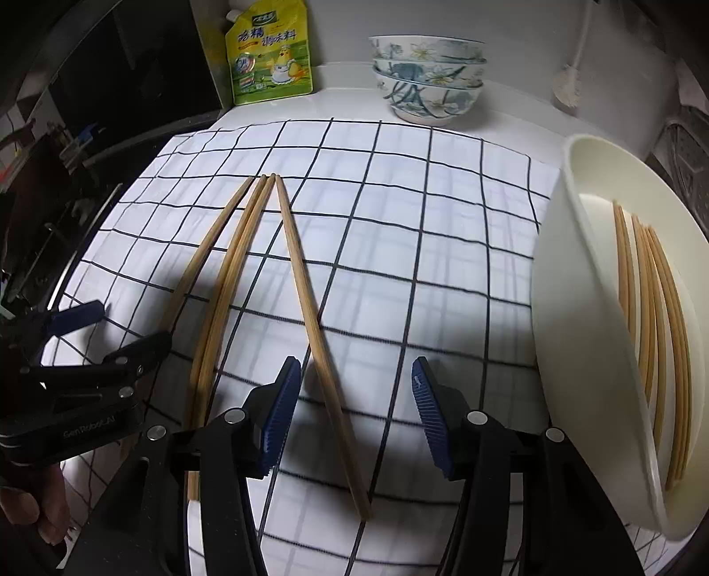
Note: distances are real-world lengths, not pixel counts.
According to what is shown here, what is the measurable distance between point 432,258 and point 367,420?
0.100 metres

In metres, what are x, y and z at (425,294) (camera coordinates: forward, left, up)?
(0.150, -0.039, 0.004)

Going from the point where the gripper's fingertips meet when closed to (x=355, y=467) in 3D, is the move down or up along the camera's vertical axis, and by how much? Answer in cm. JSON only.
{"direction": "down", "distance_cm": 4.1}

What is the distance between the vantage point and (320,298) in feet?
0.497

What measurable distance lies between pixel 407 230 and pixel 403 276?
3.6 centimetres

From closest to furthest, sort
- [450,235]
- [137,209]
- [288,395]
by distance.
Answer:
[288,395] < [450,235] < [137,209]

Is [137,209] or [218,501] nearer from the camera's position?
[218,501]

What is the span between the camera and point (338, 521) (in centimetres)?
9.9

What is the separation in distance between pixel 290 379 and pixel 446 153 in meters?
0.211

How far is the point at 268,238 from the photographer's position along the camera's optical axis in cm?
17.3

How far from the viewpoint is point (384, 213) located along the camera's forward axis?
0.177m

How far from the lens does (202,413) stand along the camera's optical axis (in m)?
0.122

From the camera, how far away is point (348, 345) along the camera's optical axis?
0.139m

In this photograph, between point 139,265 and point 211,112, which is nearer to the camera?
point 139,265

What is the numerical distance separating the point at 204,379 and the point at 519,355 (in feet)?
0.578

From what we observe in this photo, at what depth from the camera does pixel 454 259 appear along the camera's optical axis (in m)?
0.160

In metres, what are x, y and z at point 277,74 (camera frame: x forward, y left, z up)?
(0.263, 0.107, 0.310)

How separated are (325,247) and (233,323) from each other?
7.2 centimetres

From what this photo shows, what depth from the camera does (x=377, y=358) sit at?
135 millimetres

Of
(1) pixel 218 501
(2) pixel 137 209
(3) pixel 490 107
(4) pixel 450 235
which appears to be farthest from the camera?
(3) pixel 490 107

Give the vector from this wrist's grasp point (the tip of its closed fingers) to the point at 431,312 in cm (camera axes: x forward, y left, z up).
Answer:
(1.6, -4.0, 3.1)

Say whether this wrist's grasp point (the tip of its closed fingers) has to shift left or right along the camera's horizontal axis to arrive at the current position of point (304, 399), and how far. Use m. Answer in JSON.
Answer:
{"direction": "left", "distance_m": 0.026}

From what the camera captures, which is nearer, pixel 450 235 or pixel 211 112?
pixel 450 235

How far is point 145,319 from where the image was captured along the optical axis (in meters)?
0.150

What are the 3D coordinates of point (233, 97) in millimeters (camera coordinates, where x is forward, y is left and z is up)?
(293, 184, 307)

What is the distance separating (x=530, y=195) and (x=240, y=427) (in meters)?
0.254

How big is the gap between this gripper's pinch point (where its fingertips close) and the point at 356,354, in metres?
0.013
